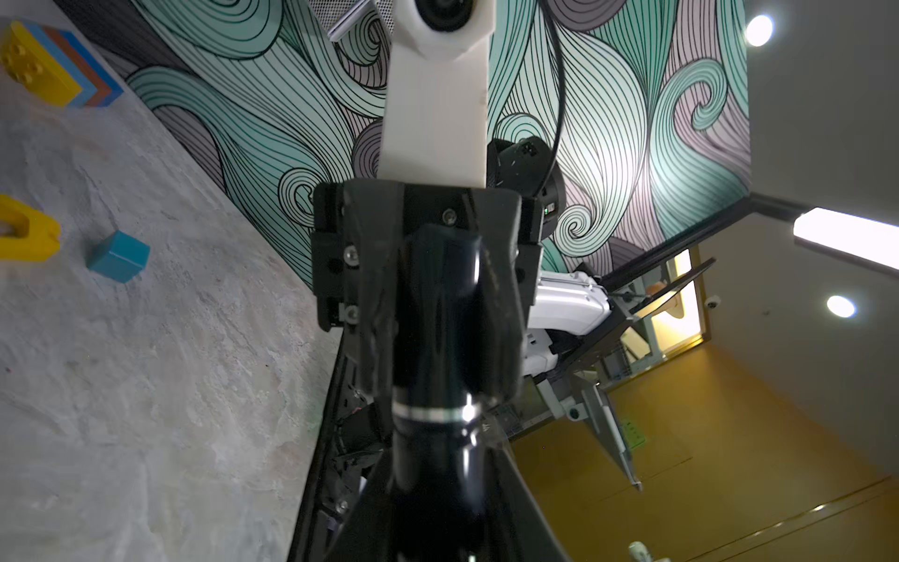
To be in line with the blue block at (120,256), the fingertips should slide 29.6 cm left.
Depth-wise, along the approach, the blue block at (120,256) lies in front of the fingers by 20.7 cm.
